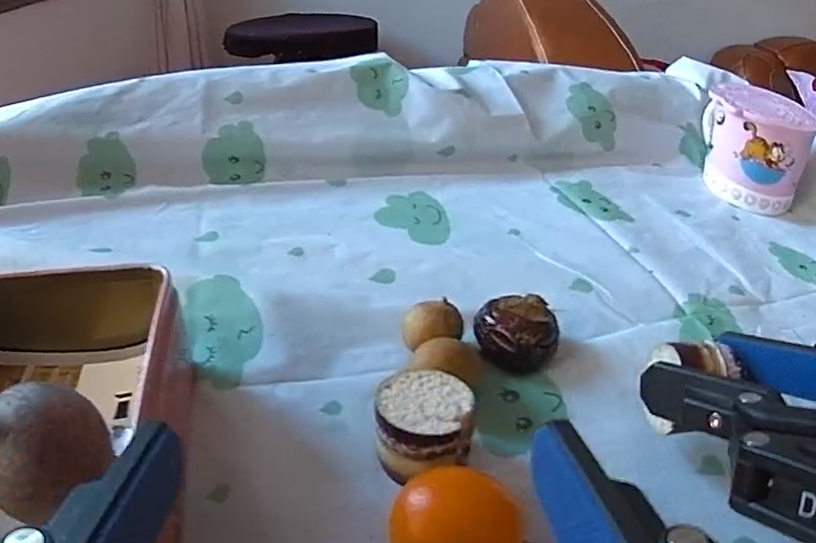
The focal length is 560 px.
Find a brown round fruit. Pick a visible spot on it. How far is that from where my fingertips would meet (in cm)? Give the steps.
Where the fingertips would meet: pixel (354, 427), depth ≈ 13.1 cm
Brown round fruit: pixel (434, 318), depth ≈ 22.3 cm
Forward = object depth - fingertip depth = 22.3 - 13.1 = 9.2 cm
Right of the fingertips ≈ 3.2 cm
Down from the fingertips ≈ -2.0 cm
Total distance = √(forward² + right² + down²) = √(9.2² + 3.2² + (-2.0)²) = 9.9 cm
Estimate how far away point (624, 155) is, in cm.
41.5
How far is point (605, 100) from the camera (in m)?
0.42
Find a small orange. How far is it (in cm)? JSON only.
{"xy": [455, 525], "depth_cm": 13.7}
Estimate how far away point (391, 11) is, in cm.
227.1
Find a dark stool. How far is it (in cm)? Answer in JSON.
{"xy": [287, 37], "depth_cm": 186.7}
